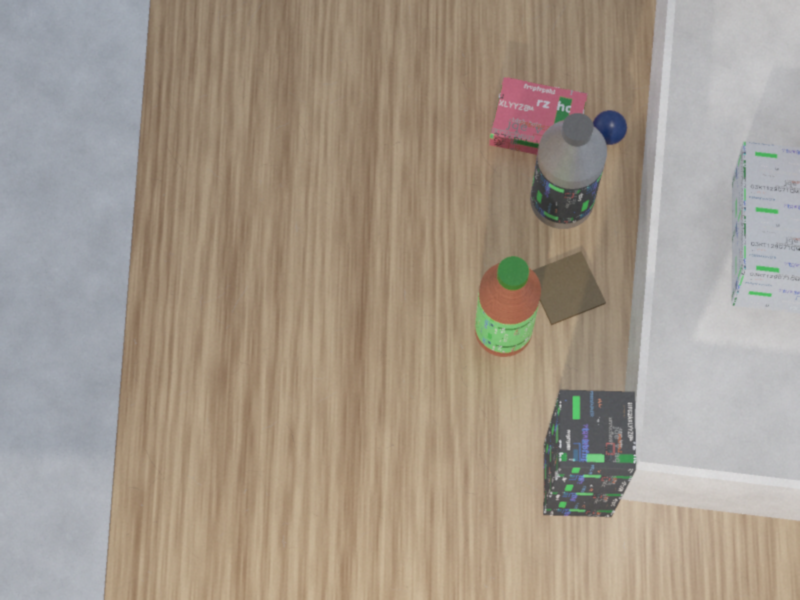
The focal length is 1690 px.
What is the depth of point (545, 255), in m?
1.779
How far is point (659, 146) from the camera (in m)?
1.690
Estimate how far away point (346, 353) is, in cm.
174.2
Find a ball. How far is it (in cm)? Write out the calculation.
Pixel: (611, 126)
Endpoints: (602, 112), (621, 139)
Size in the image = √((621 − 602)² + (139 − 112)²) = 33 px
Real size ≈ 3.5 cm
Distance = focal length × real size / size in the image = 1690 × 3.5 / 33 = 179.2 cm
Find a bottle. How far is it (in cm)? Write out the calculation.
Pixel: (507, 307)
Endpoints: (478, 300), (536, 312)
Size in the image = √((536 − 478)² + (312 − 300)²) = 59 px
Real size ≈ 5.7 cm
Distance = focal length × real size / size in the image = 1690 × 5.7 / 59 = 163.3 cm
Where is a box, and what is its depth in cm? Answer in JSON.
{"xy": [589, 453], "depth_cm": 150.6}
